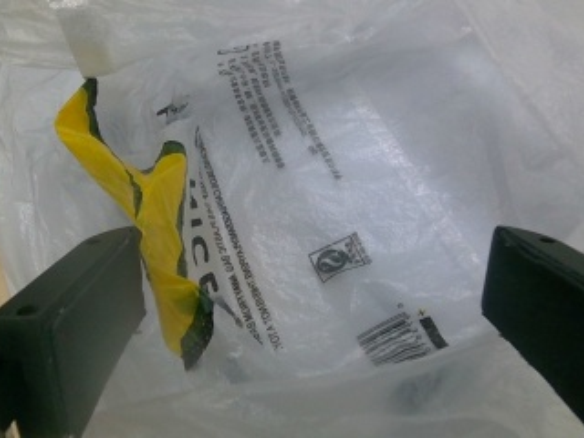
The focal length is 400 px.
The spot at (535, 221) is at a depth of 0.16 metres.
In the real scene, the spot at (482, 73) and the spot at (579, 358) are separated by 0.16 metres, point to point.
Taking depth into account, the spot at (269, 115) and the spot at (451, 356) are 0.13 metres apart.
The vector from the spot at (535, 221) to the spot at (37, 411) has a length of 0.17 metres.
